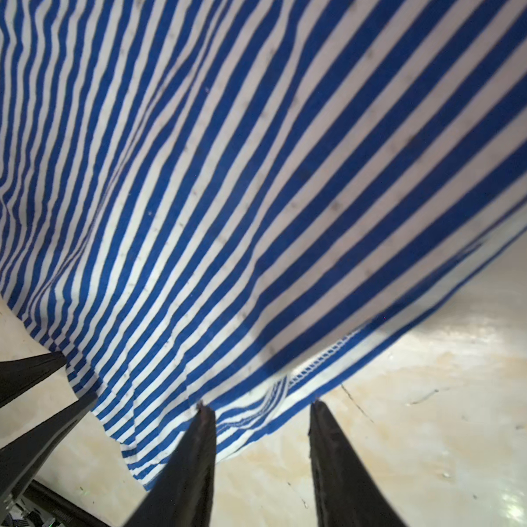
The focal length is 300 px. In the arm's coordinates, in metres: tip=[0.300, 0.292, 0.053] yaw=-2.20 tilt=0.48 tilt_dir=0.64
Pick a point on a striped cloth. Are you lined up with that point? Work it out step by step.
Striped cloth: at (225, 183)
Spot straight below the gripper: (301, 362)
Gap right in the image ~ -0.038 m
Gap up in the image ~ 0.065 m
Image right, in the arm's axes = (cos(yaw), sin(yaw)) = (cos(-2.20), sin(-2.20)) = (-0.589, -0.808)
Image up, in the arm's axes = (-sin(yaw), cos(yaw)) = (0.808, -0.589)
Move = gap right * image right + gap up * image up = -0.038 * (-0.589, -0.808) + 0.065 * (0.808, -0.589) = (0.075, -0.008) m
Target = tip + move = (0.300, 0.292) + (0.075, -0.008) = (0.375, 0.284) m
Distance to move = sqrt(0.075**2 + (-0.008)**2) = 0.075 m
Lined up (within 0.02 m)? 0.075 >= 0.02, so no
